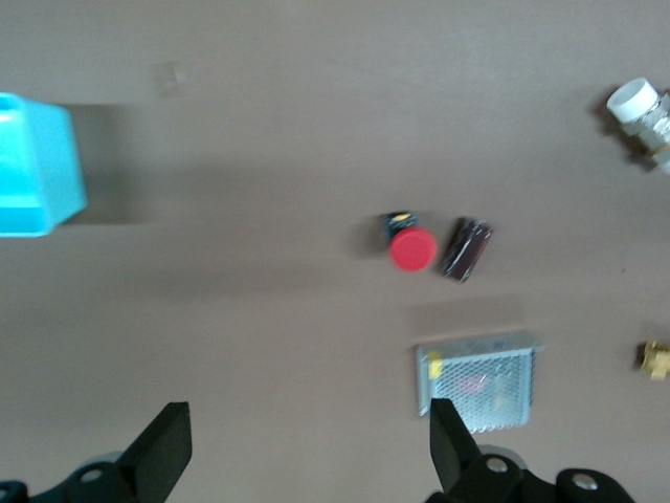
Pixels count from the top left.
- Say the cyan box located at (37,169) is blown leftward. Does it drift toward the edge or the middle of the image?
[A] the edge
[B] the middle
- [A]
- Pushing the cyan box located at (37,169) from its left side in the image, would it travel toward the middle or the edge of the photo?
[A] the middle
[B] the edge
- [A]
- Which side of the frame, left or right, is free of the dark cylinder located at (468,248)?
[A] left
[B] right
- [A]
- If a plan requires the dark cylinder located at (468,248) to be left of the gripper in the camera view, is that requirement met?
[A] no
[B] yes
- [A]
